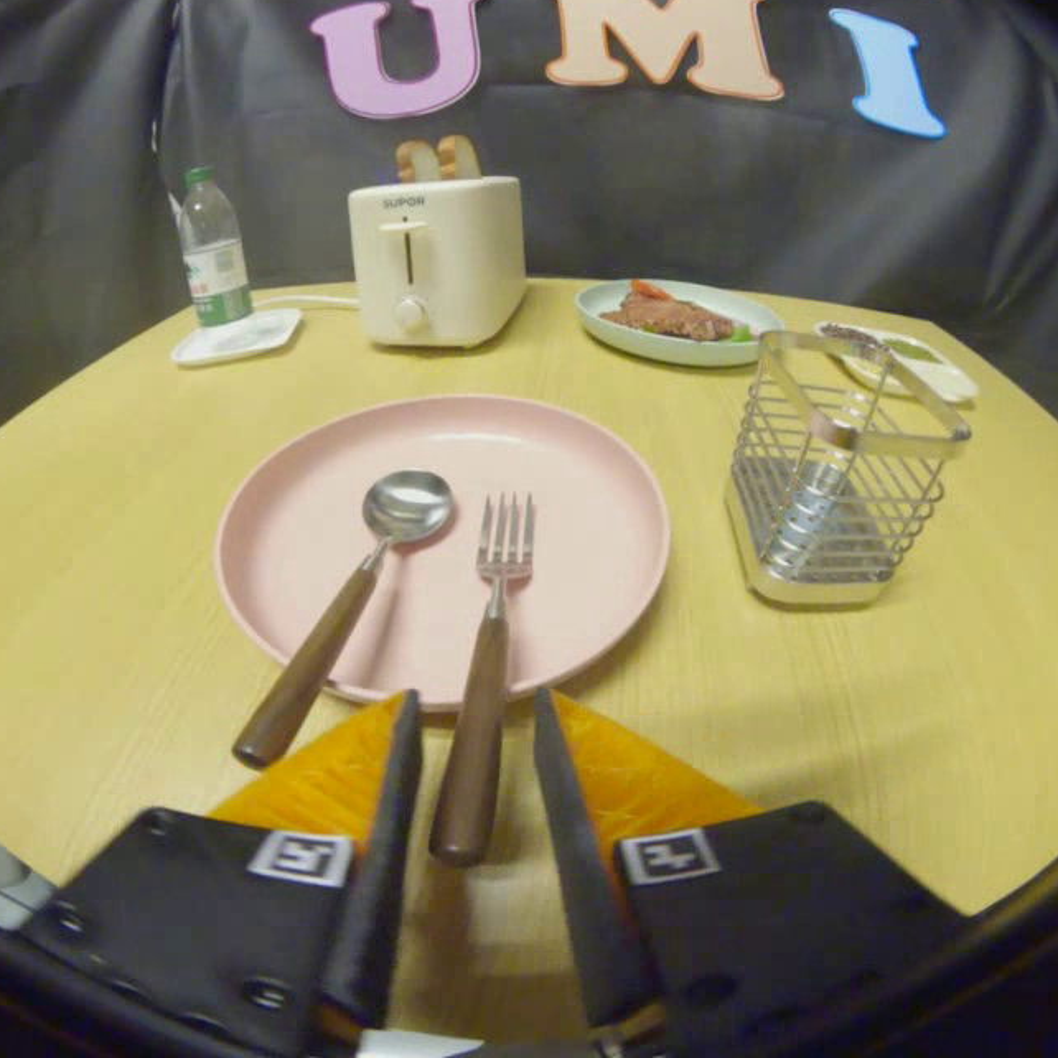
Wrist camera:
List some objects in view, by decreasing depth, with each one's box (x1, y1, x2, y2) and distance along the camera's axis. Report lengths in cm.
1. light green plate: [575, 280, 784, 367]; 52.7 cm
2. plastic bottle: [178, 166, 252, 326]; 43.7 cm
3. white toaster: [349, 176, 526, 348]; 41.0 cm
4. cooked steak: [602, 292, 735, 341]; 40.8 cm
5. spoon with brown handle: [232, 470, 453, 768]; 26.8 cm
6. pink plate: [216, 396, 671, 710]; 26.6 cm
7. fork with brown handle: [430, 494, 534, 867]; 9.8 cm

